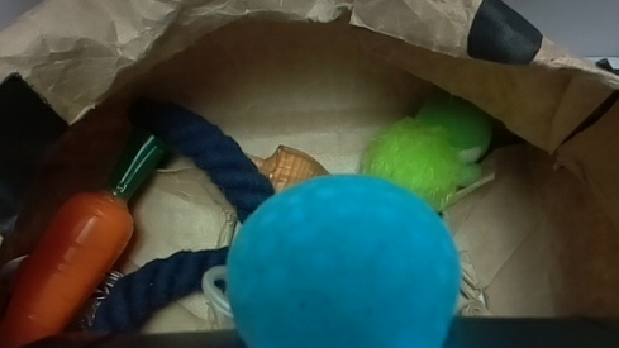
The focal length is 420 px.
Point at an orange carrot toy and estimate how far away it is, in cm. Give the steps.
Location: (90, 230)
Endpoints: (48, 226), (109, 269)
Apparent size = sqrt((109 - 48)^2 + (269 - 226)^2) = 75 px
Physical size: about 2.9 cm
Distance = focal length * physical size / apparent size = 420 * 2.9 / 75 = 16.2 cm
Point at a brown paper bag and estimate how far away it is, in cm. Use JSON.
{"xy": [301, 41], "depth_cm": 16.7}
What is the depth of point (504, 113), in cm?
15.7
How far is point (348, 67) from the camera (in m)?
0.188
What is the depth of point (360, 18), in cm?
13.7
